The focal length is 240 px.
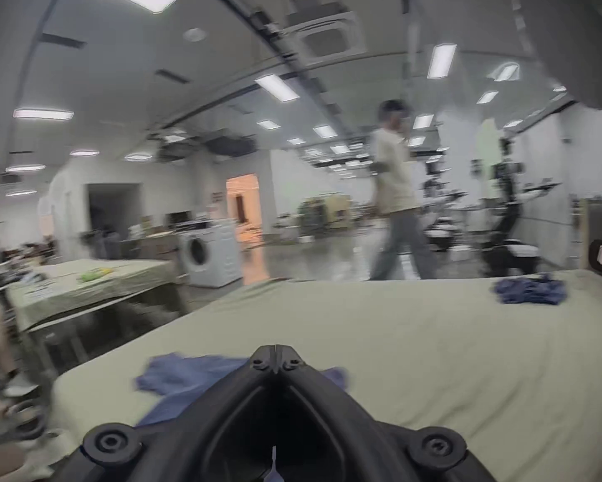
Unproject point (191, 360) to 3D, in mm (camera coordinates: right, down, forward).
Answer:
(-277, 310, 516)

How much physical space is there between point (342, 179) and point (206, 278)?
604.8 cm

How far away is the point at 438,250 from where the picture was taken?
3707 mm

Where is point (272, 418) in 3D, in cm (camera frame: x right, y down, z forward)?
(-1.0, 7.6, 8.3)

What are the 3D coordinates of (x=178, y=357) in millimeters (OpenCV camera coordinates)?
(-323, 315, 528)

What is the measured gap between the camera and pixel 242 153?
706.9 centimetres

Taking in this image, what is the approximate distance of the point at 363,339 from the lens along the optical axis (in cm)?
60.2

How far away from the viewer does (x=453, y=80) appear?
4.615m

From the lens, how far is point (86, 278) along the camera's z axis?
41.40 inches

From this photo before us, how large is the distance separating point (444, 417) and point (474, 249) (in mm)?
3789

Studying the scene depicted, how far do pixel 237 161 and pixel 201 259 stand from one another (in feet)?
16.808

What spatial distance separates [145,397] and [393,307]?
31.11 inches

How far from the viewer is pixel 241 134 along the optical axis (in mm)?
6851

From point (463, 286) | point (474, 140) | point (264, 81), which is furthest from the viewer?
point (474, 140)

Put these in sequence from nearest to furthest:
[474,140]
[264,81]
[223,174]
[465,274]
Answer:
[465,274] < [264,81] < [474,140] < [223,174]

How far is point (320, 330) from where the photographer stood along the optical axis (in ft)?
2.227

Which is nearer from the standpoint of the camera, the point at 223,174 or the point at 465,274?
the point at 465,274

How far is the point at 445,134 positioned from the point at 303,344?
670.5cm

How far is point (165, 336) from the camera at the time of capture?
0.656 metres

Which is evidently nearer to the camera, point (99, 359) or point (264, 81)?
point (99, 359)

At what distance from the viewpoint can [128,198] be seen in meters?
5.510

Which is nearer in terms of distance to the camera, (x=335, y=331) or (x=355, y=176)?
(x=335, y=331)

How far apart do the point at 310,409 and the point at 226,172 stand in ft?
25.310
